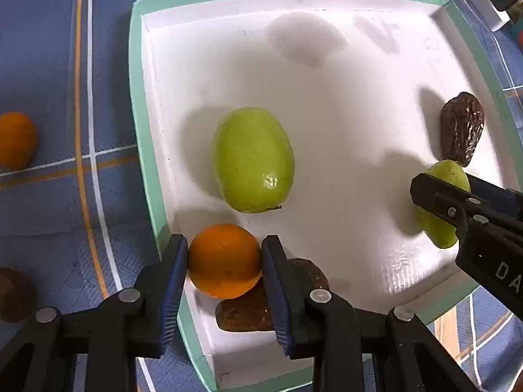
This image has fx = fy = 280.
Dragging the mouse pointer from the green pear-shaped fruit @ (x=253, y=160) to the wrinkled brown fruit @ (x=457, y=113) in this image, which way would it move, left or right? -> right
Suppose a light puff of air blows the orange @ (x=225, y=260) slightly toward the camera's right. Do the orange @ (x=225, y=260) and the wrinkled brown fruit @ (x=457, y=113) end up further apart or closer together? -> closer together
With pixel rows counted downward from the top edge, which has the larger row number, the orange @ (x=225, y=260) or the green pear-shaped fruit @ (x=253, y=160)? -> the orange
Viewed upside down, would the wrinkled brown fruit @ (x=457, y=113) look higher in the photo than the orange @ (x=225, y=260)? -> no
